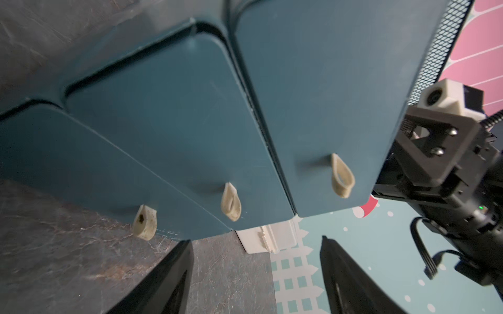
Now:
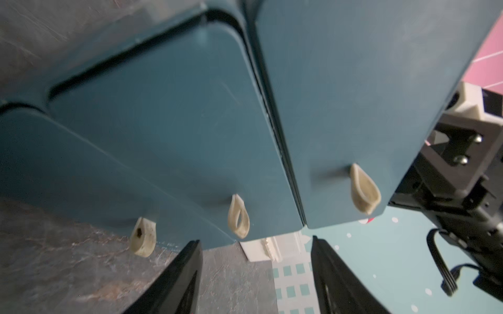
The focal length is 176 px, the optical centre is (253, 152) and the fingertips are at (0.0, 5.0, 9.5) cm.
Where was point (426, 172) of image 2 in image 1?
[406, 164]
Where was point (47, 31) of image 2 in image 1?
[53, 34]
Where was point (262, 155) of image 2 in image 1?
[247, 144]
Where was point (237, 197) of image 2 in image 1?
[230, 185]
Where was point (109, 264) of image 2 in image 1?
[114, 248]
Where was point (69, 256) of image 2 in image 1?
[78, 239]
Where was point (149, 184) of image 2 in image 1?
[149, 172]
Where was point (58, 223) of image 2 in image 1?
[68, 210]
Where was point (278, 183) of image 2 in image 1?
[266, 172]
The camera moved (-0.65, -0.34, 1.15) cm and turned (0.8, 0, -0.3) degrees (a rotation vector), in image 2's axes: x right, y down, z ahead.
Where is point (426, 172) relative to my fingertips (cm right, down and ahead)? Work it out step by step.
Match in image 1: (406, 164)
Lens distortion: small
Corrected for the turn = (406, 164) rotated by (-0.8, 0, 0.3) degrees = (406, 167)
Shift in x = 406 − 426 = -20 px
Pixels from centre = 406 − 253 = 153 px
Depth = (focal length × move right − pixels from centre × move ahead) ÷ shift = (176 × (-0.65) − 153 × 1.15) ÷ (-20) = (-114.4 − 175.95) ÷ (-20) = -290.35 ÷ (-20) = 14.5 cm
Right of the camera = (x − centre x) × depth ÷ focal length = (426 − 253) × 14.5 ÷ 176 = 14.3 cm
Down from the camera = (y − centre y) × depth ÷ focal length = (172 − 152) × 14.5 ÷ 176 = 1.6 cm
From the fingertips = (right, down, depth) − fingertips = (14.3, 1.6, 14.5) − (0.0, 5.0, 9.5) = (14.3, -3.4, 5.0) cm
Between the fingers? no
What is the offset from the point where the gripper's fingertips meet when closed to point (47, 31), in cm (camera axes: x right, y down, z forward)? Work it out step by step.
Match in image 1: (53, 34)
Lens distortion: small
Corrected for the turn = (53, 34) rotated by (-0.8, 0, 0.3) degrees = (55, 36)
Shift in x = 55 − 47 = 8 px, too small to triangulate
Estimated depth ≈ 13.5 cm
Right of the camera ≈ -15.9 cm
Down from the camera ≈ -8.7 cm
From the fingertips = (right, down, depth) − fingertips = (-15.9, -8.7, 13.5) − (0.0, 5.0, 9.5) = (-15.9, -13.7, 4.0) cm
Between the fingers? no
